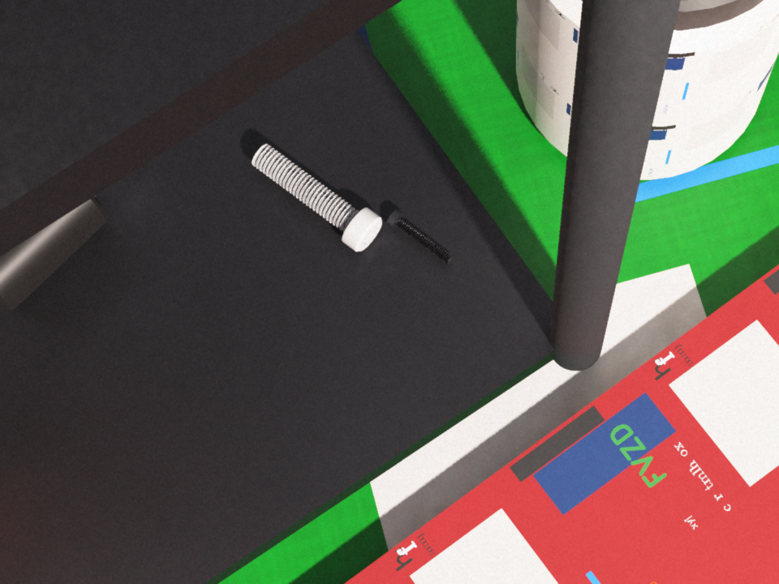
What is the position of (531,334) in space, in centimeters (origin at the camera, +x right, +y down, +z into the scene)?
(4.1, 1.2, 50.1)

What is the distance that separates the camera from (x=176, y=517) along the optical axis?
1.619 ft

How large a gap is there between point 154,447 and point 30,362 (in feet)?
0.151

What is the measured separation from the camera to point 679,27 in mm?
419

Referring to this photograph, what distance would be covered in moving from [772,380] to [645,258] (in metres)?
0.054

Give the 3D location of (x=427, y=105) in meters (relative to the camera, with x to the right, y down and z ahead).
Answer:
(0.012, -0.058, 0.535)

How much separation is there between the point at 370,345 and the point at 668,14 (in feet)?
0.794

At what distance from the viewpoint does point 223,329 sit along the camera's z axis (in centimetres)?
50.7

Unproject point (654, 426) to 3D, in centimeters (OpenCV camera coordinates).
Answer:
(7.6, 3.8, 49.3)

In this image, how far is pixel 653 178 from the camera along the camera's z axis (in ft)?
1.698

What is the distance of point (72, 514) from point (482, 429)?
12.1 centimetres

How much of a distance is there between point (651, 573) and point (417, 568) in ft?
0.215

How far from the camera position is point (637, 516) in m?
0.486

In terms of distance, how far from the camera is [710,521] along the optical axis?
48.5cm

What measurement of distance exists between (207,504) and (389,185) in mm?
109

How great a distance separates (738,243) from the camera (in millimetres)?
517

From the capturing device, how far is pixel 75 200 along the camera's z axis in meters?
0.223

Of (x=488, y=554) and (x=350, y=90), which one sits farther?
(x=350, y=90)

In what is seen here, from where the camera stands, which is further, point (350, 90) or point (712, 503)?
point (350, 90)

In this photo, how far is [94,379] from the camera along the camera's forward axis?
0.506 meters
